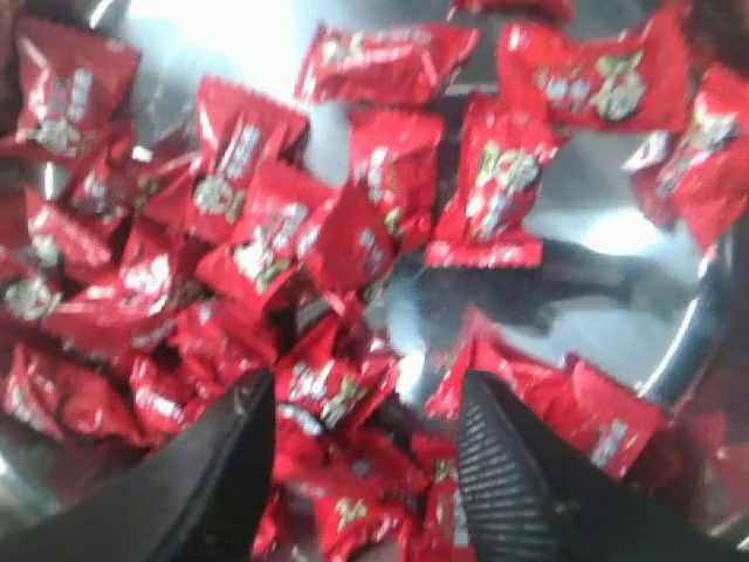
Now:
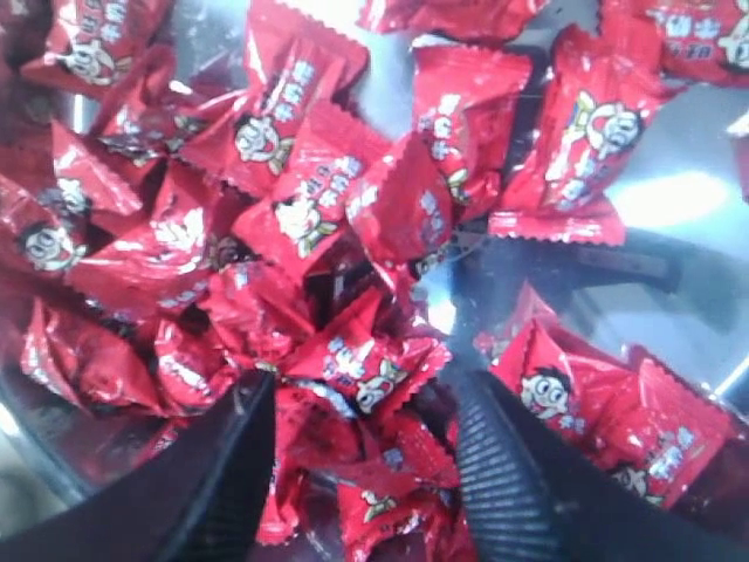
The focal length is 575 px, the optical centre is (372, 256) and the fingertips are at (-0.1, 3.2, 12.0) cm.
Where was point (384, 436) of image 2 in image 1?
[350, 448]
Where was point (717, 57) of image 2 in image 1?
[593, 110]
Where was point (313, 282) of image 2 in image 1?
[273, 314]
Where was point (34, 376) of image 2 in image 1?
[17, 415]
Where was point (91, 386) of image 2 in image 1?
[73, 420]
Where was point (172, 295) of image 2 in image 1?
[143, 334]
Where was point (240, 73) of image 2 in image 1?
[195, 139]
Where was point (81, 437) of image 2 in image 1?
[64, 469]
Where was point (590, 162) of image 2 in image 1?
[501, 198]
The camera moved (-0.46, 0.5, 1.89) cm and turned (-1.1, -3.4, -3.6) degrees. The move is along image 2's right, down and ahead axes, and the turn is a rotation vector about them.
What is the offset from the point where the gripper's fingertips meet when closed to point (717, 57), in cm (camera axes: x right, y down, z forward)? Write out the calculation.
In image 1: (593, 110)
Lens distortion: small
Corrected for the turn = (593, 110) rotated by (1.1, 3.4, 3.6) degrees = (644, 110)
Shift in x = 644 − 717 = -73 px
Pixels from centre = 644 − 372 = 272 px
Depth = (focal length × move right − pixels from centre × move ahead) ÷ shift = (575 × (-0.46) − 272 × 1.89) ÷ (-73) = (-264.5 − 514.08) ÷ (-73) = -778.58 ÷ (-73) = 10.7 cm
Right of the camera = (x − centre x) × depth ÷ focal length = (717 − 372) × 10.7 ÷ 575 = 6.4 cm
Down from the camera = (y − centre y) × depth ÷ focal length = (57 − 256) × 10.7 ÷ 575 = -3.7 cm
Offset = (right, down, depth) − fingertips = (6.4, -3.7, 10.7) − (-0.1, 3.2, 12.0) = (6.5, -6.9, -1.3) cm
If I closed now, would that point be between the fingertips? no
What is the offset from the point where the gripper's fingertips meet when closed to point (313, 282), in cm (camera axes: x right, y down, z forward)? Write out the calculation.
In image 1: (273, 314)
Lens distortion: small
Corrected for the turn = (273, 314) rotated by (1.1, 3.4, 3.6) degrees = (305, 297)
Shift in y = 297 − 282 = 15 px
Pixels from centre = 297 − 256 = 41 px
Depth = (focal length × move down − pixels from centre × move ahead) ÷ shift = (575 × 0.5 − 41 × 1.89) ÷ 15 = (287.5 − 77.49) ÷ 15 = 210.01 ÷ 15 = 14.0 cm
Right of the camera = (x − centre x) × depth ÷ focal length = (313 − 372) × 14.0 ÷ 575 = -1.4 cm
Down from the camera = (y − centre y) × depth ÷ focal length = (282 − 256) × 14.0 ÷ 575 = 0.6 cm
Offset = (right, down, depth) − fingertips = (-1.4, 0.6, 14.0) − (-0.1, 3.2, 12.0) = (-1.3, -2.6, 2.0) cm
If I closed now, would that point be between the fingertips? no
